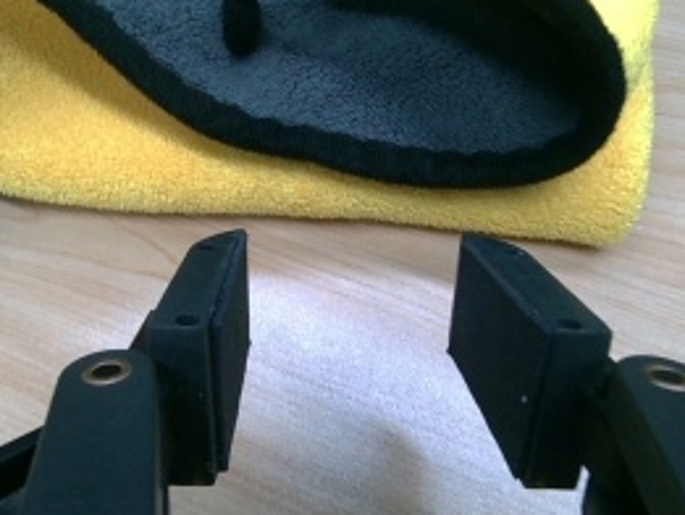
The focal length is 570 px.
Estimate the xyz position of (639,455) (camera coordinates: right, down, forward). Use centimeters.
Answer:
(3.1, 2.1, 6.2)

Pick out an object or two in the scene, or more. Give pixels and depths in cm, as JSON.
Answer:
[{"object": "cloth", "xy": [276, 103], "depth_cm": 15.3}]

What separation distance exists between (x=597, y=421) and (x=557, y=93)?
10.2cm

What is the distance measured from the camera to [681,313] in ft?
0.499

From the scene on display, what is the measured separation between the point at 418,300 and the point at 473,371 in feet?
0.177

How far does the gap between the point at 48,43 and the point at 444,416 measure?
0.144m

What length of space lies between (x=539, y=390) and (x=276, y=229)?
0.097 m

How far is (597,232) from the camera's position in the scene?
15.8 cm

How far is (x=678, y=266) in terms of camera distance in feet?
0.528

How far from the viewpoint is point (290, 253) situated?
0.156 meters

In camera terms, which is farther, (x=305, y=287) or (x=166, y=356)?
(x=305, y=287)

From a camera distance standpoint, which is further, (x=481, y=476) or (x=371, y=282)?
(x=371, y=282)

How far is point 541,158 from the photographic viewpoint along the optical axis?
14.6cm

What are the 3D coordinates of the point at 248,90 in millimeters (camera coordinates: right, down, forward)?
(-26, -46, 155)

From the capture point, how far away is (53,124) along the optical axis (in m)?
0.153

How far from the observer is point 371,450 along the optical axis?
0.129 m

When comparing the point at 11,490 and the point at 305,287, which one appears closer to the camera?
the point at 11,490

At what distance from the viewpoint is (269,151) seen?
152mm
